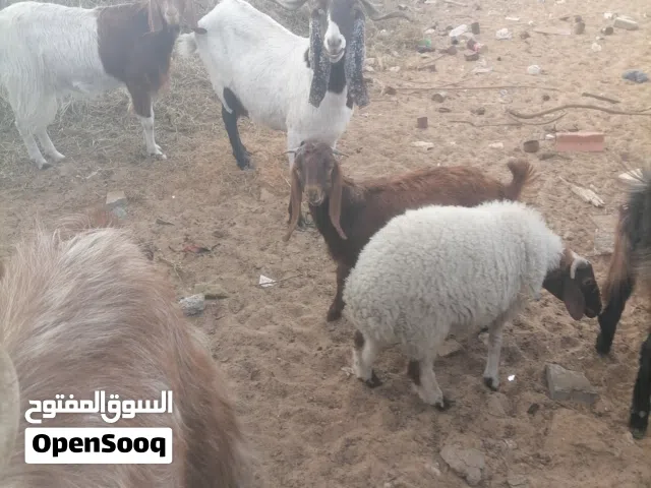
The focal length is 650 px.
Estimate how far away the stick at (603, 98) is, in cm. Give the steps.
Endpoints: (581, 93), (619, 102)
True size: about 24.9 cm
Size in pixels = sqrt((619 - 581)^2 + (102 - 93)^2) = 39 px
Depth = focal length * true size / size in pixels = 650 * 24.9 / 39 = 415.0 cm
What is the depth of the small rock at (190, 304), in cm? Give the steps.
Endpoints: (178, 304), (205, 304)
True size: about 9.6 cm
Size in pixels = 205 - 178 = 27 px
Depth = focal length * true size / size in pixels = 650 * 9.6 / 27 = 231.1 cm
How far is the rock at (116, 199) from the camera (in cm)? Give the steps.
Endpoints: (105, 199), (126, 199)
True size: about 9.7 cm
Size in pixels = 126 - 105 = 21 px
Depth = focal length * true size / size in pixels = 650 * 9.7 / 21 = 300.2 cm
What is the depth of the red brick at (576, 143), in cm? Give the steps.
Endpoints: (554, 141), (604, 141)
True size: about 26.6 cm
Size in pixels = 604 - 554 = 50 px
Depth = focal length * true size / size in pixels = 650 * 26.6 / 50 = 345.8 cm
